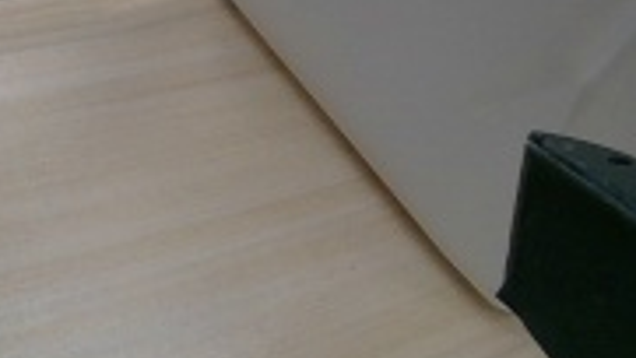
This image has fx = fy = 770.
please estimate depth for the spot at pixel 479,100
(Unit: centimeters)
About 20.8 cm.

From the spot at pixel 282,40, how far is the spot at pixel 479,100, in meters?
About 0.074 m.

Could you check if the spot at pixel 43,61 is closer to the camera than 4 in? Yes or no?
No.

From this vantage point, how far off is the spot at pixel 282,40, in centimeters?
About 25.5 cm.

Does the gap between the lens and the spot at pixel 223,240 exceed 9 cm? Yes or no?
Yes.

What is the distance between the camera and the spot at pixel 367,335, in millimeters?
About 209 mm.

